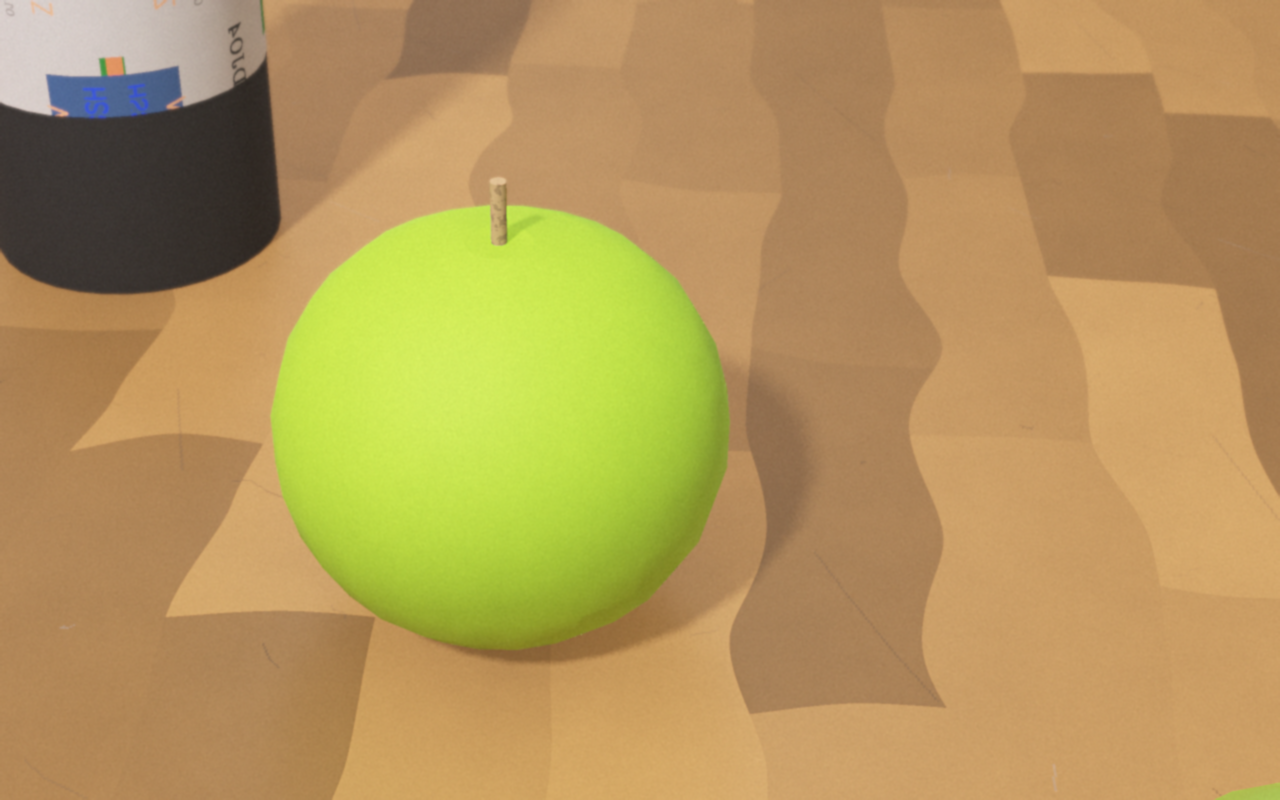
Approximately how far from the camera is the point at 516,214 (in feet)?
1.012

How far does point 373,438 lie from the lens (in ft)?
0.937

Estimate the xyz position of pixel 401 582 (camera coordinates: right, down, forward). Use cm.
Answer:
(-3.5, 2.7, 29.2)

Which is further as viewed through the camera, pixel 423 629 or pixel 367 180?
pixel 367 180

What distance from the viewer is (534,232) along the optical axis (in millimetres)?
302

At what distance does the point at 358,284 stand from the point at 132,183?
119 mm

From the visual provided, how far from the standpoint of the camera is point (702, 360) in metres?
0.303

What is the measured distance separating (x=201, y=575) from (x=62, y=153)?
104mm

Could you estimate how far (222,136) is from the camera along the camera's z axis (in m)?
0.404

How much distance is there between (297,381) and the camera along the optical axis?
0.297m

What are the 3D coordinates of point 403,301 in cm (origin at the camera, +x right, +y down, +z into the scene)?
(-3.4, -1.4, 29.1)

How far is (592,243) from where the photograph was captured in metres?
0.303

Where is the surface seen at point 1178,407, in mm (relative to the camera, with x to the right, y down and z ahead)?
(103, 1, 385)

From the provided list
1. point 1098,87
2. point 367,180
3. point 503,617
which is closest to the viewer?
point 503,617

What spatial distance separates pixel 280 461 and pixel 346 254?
13.0cm

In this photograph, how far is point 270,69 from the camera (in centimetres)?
50.3

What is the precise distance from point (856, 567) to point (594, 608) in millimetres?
61

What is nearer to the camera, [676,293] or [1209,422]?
[676,293]

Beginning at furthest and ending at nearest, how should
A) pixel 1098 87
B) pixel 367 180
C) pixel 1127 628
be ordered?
pixel 1098 87, pixel 367 180, pixel 1127 628

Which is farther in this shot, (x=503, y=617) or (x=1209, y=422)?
(x=1209, y=422)

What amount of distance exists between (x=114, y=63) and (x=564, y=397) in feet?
0.487

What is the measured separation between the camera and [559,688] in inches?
12.41
